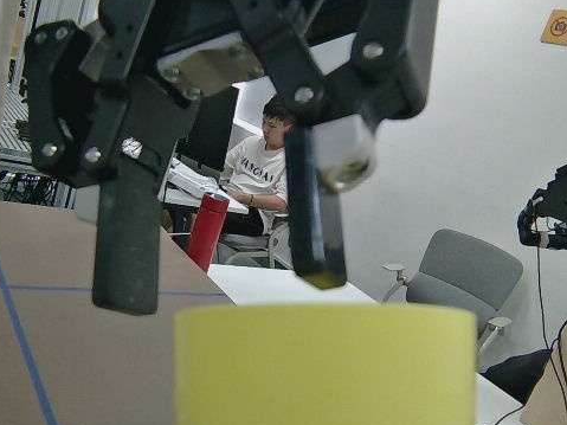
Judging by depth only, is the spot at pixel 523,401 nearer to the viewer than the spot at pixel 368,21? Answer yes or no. no
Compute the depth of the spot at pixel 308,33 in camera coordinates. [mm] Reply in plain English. It's 225 mm away.
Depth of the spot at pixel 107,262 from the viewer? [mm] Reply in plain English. That's 208 mm.
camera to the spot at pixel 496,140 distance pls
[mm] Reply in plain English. It's 2678 mm away.
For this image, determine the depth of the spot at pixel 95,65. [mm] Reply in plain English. Depth: 214 mm.
